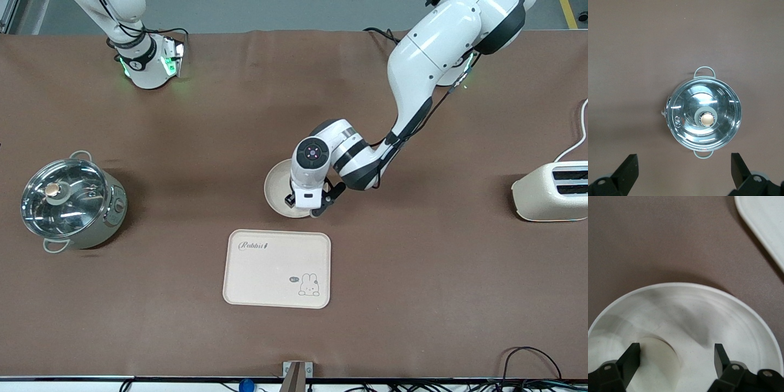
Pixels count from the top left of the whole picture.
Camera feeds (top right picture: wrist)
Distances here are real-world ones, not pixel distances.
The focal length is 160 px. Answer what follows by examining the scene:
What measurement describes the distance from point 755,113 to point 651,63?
0.464 metres

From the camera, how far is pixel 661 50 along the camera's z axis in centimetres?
60.5

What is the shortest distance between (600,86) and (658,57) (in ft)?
0.801

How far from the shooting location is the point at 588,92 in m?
0.617

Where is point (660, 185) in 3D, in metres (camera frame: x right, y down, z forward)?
(-0.104, 0.366, 0.661)

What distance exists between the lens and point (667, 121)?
51.2 cm

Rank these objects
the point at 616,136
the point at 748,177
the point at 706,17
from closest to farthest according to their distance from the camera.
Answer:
the point at 748,177 < the point at 706,17 < the point at 616,136

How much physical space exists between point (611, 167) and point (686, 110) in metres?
0.383

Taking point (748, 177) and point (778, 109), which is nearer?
point (748, 177)

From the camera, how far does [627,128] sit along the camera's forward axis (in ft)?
2.080

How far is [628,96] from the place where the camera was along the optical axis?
2.037 feet

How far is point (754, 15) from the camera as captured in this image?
59.6 centimetres

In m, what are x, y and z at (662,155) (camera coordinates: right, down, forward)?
(-0.093, 0.236, 0.648)

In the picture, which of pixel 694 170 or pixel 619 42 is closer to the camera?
pixel 619 42

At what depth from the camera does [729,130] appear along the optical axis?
527 millimetres

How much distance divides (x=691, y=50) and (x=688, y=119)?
0.265 m

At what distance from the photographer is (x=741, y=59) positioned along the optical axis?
0.613 metres
